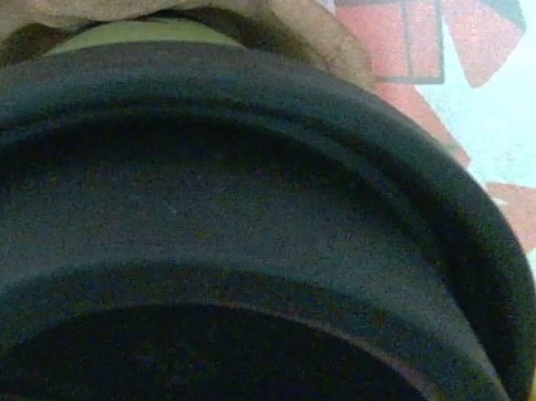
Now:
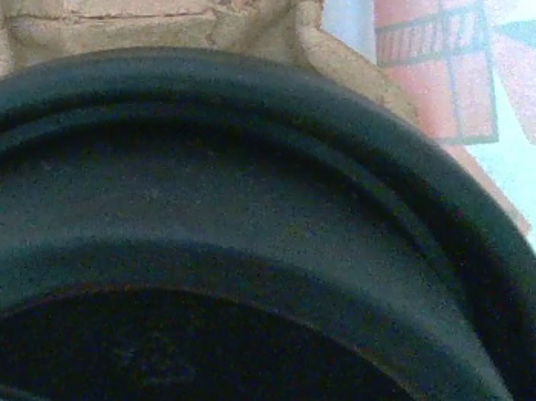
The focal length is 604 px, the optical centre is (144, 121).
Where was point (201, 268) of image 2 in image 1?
moved
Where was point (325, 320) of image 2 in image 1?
on the gripper
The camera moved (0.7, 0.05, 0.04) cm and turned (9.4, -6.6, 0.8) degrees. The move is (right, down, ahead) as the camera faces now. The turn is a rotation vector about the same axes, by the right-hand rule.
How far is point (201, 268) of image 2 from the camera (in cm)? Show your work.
In image 1: it moved, so can't triangulate
Depth by eye ≈ 5.5 cm
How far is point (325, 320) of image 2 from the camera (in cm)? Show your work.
In image 1: it moves with the camera, so can't triangulate
Depth by eye ≈ 5.5 cm
